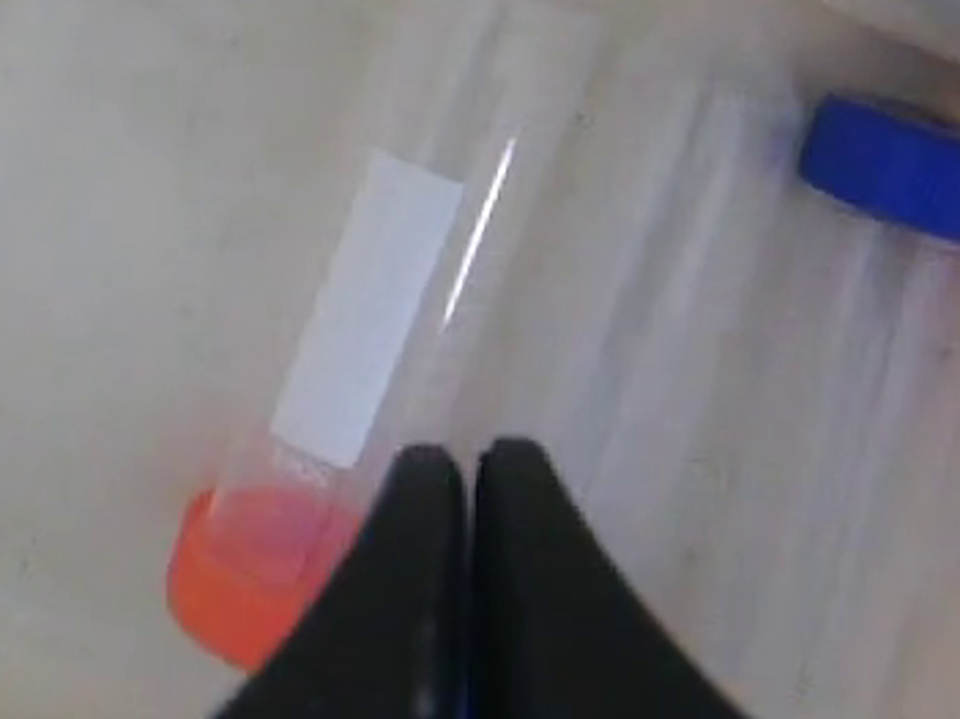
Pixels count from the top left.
### Gripper yanks the blue-capped tube sideways, camera view: which way does it go, left or right?
Left

### If this photo were flipped top-to-bottom, would the blue-capped tube appear to the right or left of the orange-red cap located at (244, 580)?
Right

